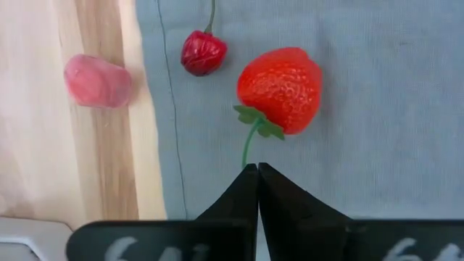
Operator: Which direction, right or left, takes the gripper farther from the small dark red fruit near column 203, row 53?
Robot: right
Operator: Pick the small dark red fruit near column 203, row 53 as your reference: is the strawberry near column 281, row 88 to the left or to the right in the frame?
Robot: right
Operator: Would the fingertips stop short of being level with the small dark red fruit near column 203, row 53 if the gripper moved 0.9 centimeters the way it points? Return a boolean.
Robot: true
